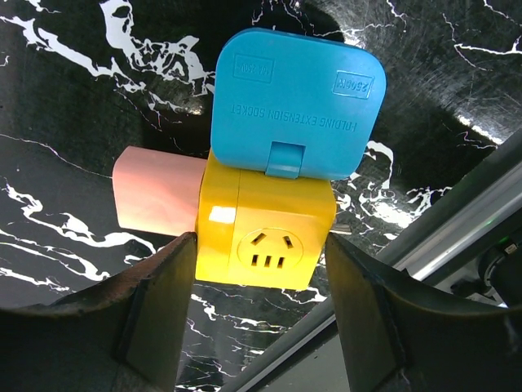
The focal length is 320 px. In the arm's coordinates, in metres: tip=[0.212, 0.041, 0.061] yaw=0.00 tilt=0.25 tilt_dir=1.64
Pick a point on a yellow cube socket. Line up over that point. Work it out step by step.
Yellow cube socket: pixel (263, 224)
Going straight down, the gripper lands at: (260, 241)
Offset right in the picture ≈ 0.002 m
Offset up in the picture ≈ 0.013 m
Picture right, in the arm's axes = (cos(yaw), sin(yaw)) = (cos(0.00), sin(0.00)) = (1.000, 0.000)
Picture up, in the arm's axes = (-sin(yaw), cos(yaw)) = (0.000, 1.000)
Move = offset right · picture right + offset up · picture up = 0.002 · (1.000, 0.000) + 0.013 · (0.000, 1.000) = (0.002, 0.013) m
Target = tip + move = (0.212, 0.041) + (0.002, 0.013) = (0.214, 0.054) m
Distance to move = √(0.002² + 0.013²) = 0.013 m
Lined up before moving (within 0.02 m)? 0.013 < 0.02, so yes
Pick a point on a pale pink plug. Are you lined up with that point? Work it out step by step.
Pale pink plug: pixel (157, 184)
Going straight down, the gripper lands at: (260, 241)
Offset right in the picture ≈ -0.049 m
Offset up in the picture ≈ 0.021 m
Picture right, in the arm's axes = (cos(yaw), sin(yaw)) = (cos(0.00), sin(0.00)) = (1.000, 0.000)
Picture up, in the arm's axes = (-sin(yaw), cos(yaw)) = (0.000, 1.000)
Move = offset right · picture right + offset up · picture up = -0.049 · (1.000, 0.000) + 0.021 · (0.000, 1.000) = (-0.049, 0.021) m
Target = tip + move = (0.212, 0.041) + (-0.049, 0.021) = (0.163, 0.062) m
Distance to move = √((-0.049)² + 0.021²) = 0.053 m
Lined up (within 0.02 m)? 0.053 ≥ 0.02, so no
